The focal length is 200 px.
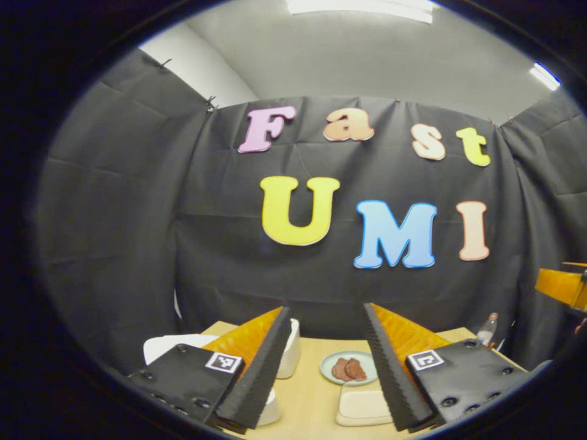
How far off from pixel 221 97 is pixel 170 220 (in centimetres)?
165.5

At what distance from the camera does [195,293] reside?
91.6cm

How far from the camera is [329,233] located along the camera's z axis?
801 mm

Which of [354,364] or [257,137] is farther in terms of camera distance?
[257,137]

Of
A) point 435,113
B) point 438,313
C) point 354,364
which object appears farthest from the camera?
point 435,113

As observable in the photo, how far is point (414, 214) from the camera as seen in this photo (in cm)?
70.7

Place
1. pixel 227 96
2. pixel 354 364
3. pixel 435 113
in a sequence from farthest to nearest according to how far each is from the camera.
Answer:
pixel 227 96 → pixel 435 113 → pixel 354 364

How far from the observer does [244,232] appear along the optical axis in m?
0.89

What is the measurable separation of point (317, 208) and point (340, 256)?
0.834ft

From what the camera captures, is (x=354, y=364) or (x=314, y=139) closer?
(x=354, y=364)

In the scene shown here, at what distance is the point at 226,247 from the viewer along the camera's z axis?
0.90 metres

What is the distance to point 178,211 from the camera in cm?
97.9

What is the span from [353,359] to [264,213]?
77.9 cm

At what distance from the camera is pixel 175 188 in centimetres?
95.5

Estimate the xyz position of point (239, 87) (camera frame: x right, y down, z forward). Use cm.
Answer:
(-77.5, -190.6, 188.2)

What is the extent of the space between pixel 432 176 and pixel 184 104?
1.44 meters

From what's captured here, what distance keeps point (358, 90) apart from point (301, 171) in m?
1.95

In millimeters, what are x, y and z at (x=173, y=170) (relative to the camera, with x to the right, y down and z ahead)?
(-688, -309, 924)

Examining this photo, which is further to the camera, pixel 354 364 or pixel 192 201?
pixel 192 201

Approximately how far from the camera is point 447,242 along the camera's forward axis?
2.077 feet

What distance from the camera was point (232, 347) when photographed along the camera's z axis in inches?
3.21

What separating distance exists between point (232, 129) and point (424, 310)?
4.786ft

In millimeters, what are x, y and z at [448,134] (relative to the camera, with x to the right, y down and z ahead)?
(755, -504, 659)
